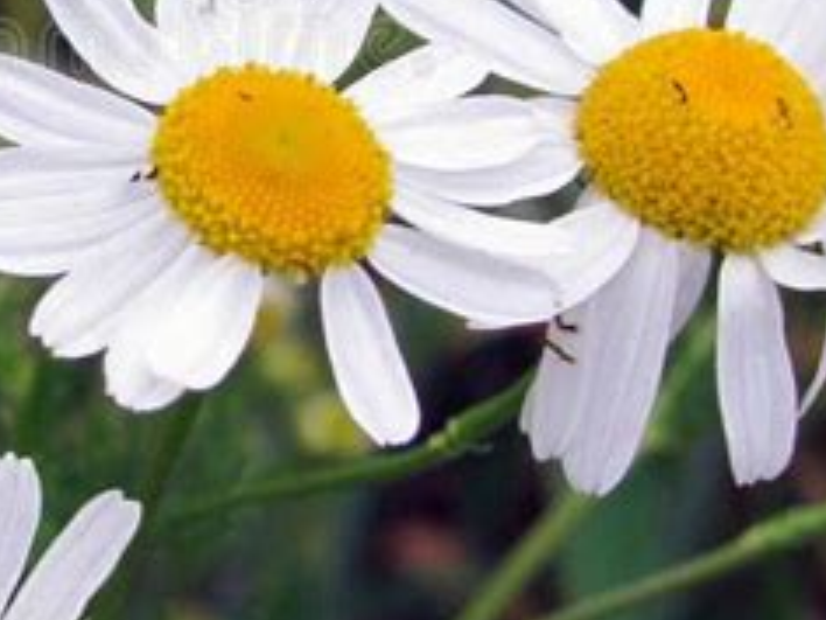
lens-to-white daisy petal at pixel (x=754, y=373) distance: 8.5 inches
